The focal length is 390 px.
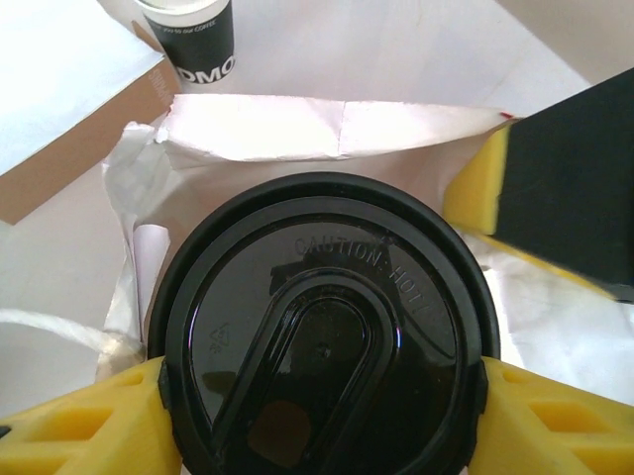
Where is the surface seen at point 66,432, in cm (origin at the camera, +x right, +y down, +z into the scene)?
(-4.7, 3.6, 7.2)

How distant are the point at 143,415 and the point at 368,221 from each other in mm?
61

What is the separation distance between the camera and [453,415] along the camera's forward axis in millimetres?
86

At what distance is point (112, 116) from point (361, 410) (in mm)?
365

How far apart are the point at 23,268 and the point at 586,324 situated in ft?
1.360

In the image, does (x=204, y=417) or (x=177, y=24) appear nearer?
(x=204, y=417)

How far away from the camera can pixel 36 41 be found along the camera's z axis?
37.1 centimetres

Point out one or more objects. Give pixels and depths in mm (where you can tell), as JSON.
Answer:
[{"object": "takeout coffee", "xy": [322, 336], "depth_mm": 89}, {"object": "red-and-white paper bag", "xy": [297, 129]}]

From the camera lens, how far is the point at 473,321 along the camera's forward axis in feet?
0.293

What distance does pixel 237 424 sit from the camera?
0.084m

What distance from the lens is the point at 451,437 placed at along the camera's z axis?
85 mm

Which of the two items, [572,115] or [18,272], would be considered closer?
[572,115]

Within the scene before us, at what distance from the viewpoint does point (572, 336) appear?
0.373 feet

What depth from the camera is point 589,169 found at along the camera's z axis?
101 mm

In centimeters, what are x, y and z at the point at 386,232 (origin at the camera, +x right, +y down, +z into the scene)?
(1.6, -0.1, 9.2)

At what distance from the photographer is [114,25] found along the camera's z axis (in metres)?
0.381

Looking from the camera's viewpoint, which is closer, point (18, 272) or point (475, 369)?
point (475, 369)

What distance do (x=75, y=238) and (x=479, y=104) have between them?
43.6 centimetres
